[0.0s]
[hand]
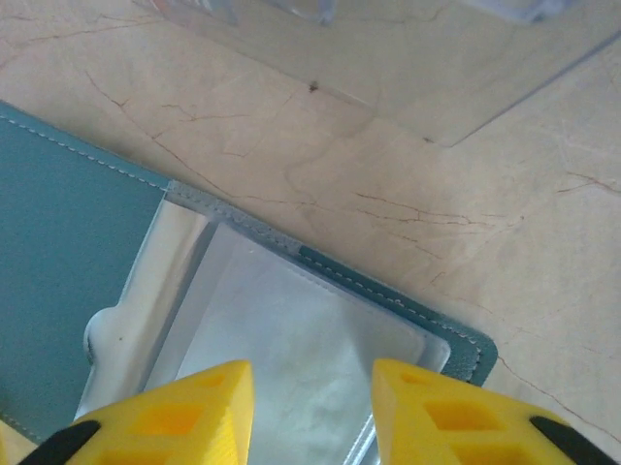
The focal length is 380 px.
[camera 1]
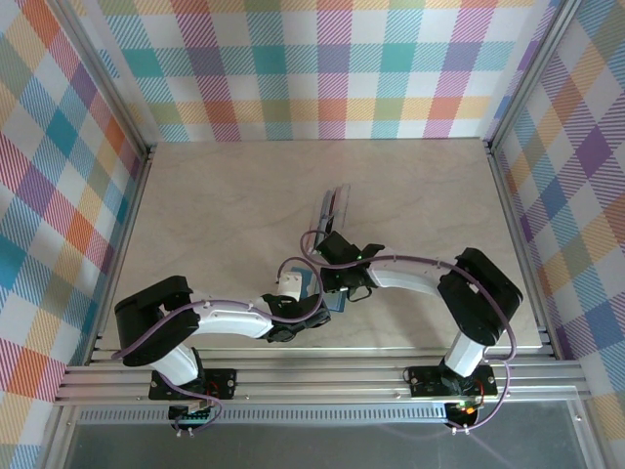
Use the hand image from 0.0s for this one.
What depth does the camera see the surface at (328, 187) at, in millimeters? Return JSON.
{"value_mm": 107}
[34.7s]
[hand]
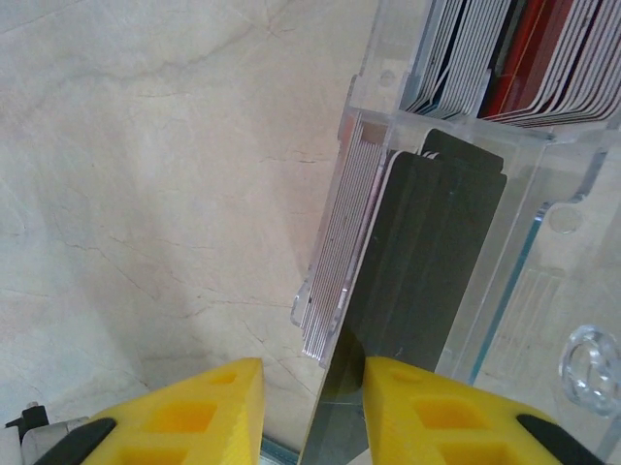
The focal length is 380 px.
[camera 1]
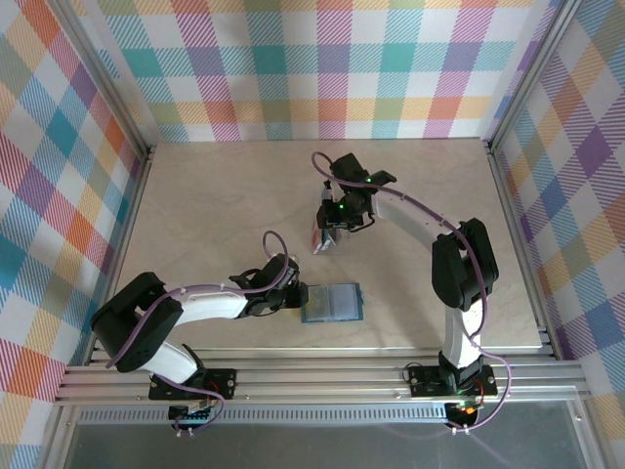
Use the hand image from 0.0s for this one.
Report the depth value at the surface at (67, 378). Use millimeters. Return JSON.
{"value_mm": 121}
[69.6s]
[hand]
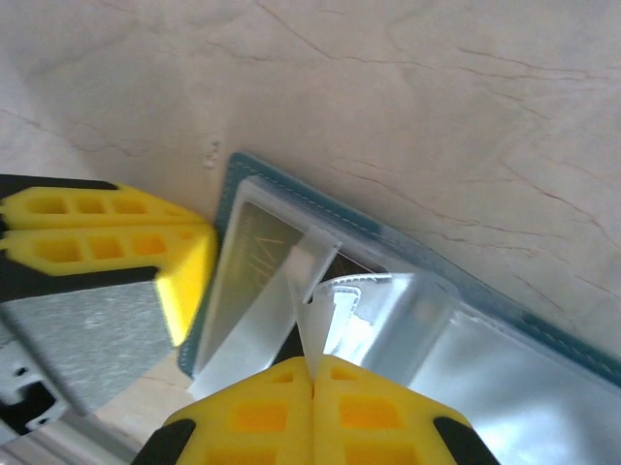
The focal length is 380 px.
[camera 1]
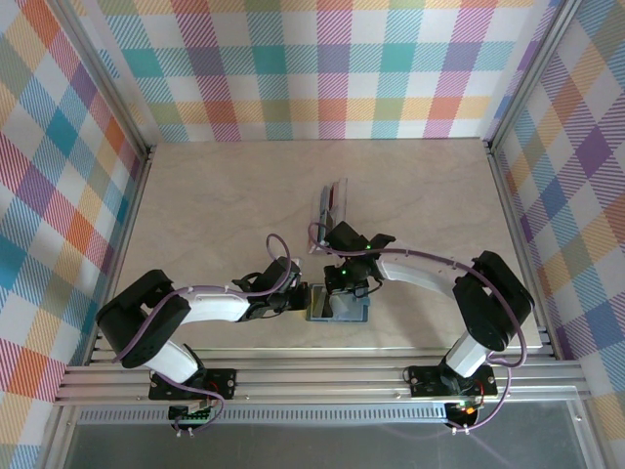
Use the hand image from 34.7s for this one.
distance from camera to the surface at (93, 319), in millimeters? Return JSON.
{"value_mm": 283}
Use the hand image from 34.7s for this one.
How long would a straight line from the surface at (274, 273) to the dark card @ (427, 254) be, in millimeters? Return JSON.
{"value_mm": 132}
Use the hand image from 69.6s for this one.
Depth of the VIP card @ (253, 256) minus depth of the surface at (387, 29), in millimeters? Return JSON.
{"value_mm": 27}
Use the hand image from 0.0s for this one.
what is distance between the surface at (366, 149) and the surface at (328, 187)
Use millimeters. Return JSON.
{"value_mm": 15}
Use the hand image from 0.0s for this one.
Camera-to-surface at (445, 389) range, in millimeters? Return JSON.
{"value_mm": 72}
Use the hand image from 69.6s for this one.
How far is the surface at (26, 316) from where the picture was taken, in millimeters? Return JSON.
{"value_mm": 89}
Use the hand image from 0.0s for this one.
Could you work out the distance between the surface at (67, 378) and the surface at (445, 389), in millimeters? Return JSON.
{"value_mm": 115}
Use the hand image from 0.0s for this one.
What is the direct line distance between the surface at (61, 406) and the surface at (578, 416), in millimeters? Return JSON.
{"value_mm": 154}
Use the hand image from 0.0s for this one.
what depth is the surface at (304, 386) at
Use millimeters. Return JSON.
{"value_mm": 109}
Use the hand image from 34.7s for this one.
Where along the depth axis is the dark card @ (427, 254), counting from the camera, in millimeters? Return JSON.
{"value_mm": 93}
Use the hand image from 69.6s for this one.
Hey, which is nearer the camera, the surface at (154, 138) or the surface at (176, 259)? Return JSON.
{"value": "surface at (176, 259)"}
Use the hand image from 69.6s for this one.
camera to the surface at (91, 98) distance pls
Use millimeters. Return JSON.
{"value_mm": 150}
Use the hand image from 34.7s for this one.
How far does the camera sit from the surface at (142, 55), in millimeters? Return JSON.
{"value_mm": 229}
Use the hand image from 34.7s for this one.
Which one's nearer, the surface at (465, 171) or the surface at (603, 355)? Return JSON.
{"value": "surface at (465, 171)"}
